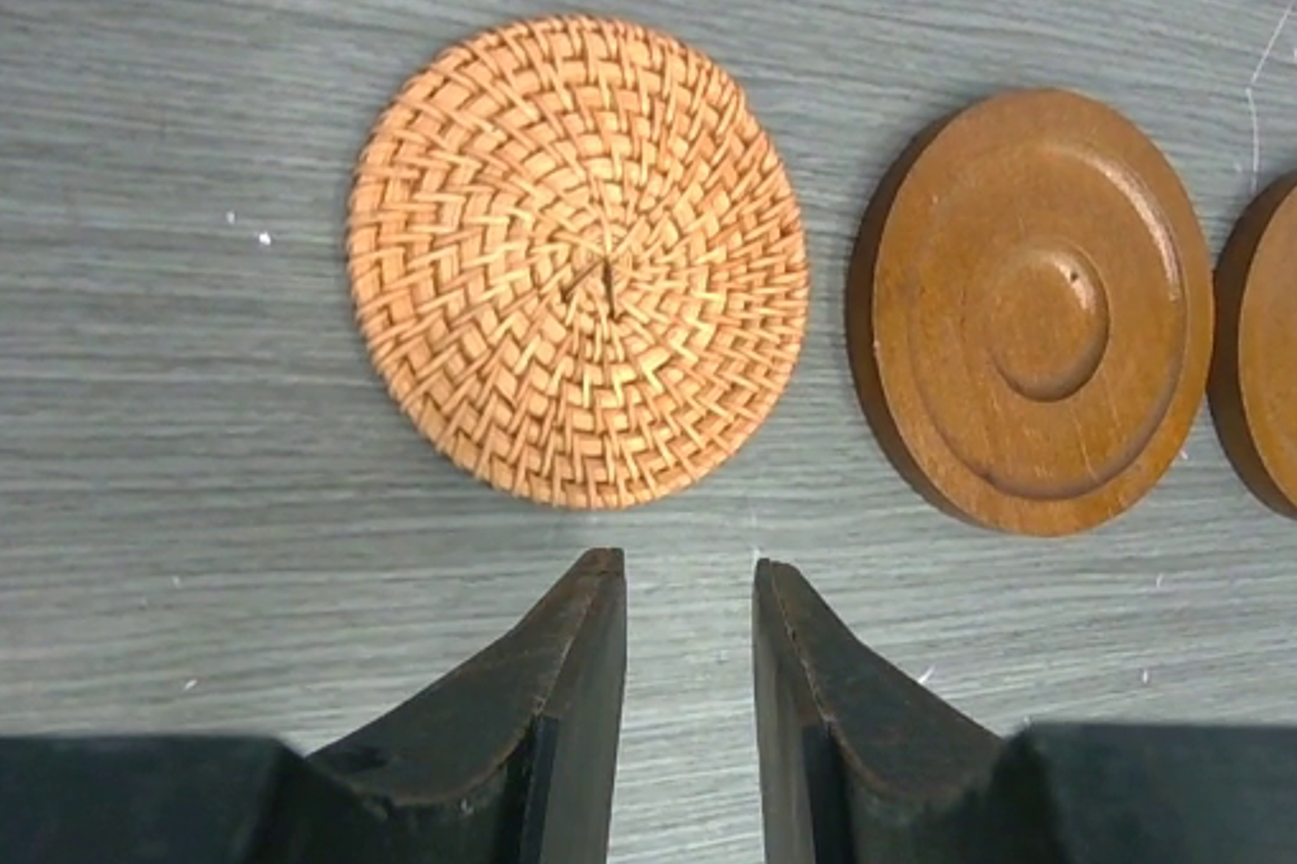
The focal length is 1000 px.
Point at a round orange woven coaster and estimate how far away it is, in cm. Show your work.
Position in the image: (577, 240)
Edges: (578, 19), (578, 505)
Apparent size = 505 - 19 = 486 px
Real size ≈ 9.8 cm
Distance from the camera = focal length · real size / apparent size = 1000 · 9.8 / 486 = 20.2 cm
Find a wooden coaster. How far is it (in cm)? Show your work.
Position in the image: (1030, 304)
Edges: (1030, 93), (1030, 531)
Apparent size = 531 - 93 = 438 px
Real size ≈ 10.6 cm
Distance from the camera = focal length · real size / apparent size = 1000 · 10.6 / 438 = 24.2 cm
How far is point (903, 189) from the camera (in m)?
0.226
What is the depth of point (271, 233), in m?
0.183
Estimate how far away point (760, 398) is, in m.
0.219
